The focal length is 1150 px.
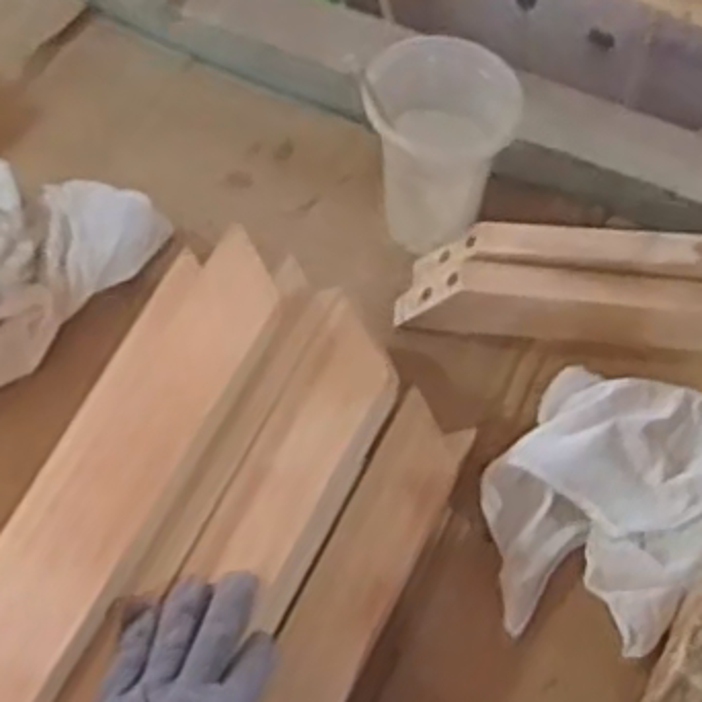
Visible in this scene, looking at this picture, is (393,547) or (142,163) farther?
(142,163)

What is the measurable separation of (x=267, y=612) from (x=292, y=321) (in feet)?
0.617

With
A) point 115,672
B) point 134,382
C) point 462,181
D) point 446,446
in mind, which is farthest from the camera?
point 462,181

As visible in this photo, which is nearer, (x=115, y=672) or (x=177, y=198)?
(x=115, y=672)

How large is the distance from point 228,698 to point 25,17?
0.736 metres

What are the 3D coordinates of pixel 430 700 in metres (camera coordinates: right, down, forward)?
(0.051, 0.229, 0.740)

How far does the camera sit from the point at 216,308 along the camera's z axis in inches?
29.40

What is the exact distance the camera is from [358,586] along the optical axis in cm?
72.5

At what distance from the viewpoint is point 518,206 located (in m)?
0.975

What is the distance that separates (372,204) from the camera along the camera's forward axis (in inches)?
38.15

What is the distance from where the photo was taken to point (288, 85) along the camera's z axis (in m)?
1.043

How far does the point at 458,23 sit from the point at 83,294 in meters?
1.434

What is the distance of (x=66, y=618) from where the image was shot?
636 millimetres

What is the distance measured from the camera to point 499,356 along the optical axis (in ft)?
2.904

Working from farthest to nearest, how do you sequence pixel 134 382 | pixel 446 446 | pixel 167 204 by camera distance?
pixel 167 204, pixel 446 446, pixel 134 382

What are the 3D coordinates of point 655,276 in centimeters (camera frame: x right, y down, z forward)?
(24.1, -6.0, 89.4)

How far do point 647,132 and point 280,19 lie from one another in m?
0.336

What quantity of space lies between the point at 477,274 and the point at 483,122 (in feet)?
0.370

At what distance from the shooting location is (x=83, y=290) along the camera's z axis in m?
0.883

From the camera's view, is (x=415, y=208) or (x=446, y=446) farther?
(x=415, y=208)

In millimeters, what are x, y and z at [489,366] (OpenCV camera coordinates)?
(106, 12, 878)

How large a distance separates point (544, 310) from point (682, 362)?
0.122 m

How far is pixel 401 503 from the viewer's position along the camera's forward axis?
2.503 ft
